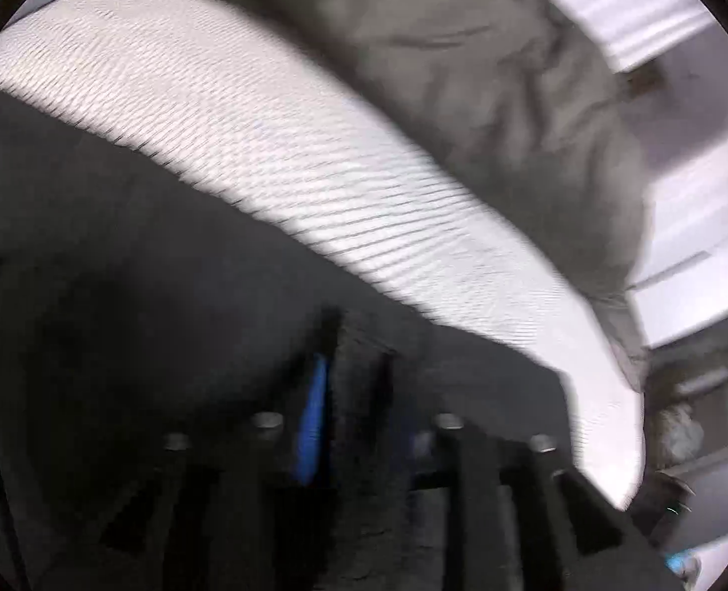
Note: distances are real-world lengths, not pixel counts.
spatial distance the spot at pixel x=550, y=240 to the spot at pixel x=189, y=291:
419 millimeters
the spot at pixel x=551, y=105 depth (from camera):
293 millimeters
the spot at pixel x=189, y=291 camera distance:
101 millimeters
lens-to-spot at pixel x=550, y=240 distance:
359 millimeters
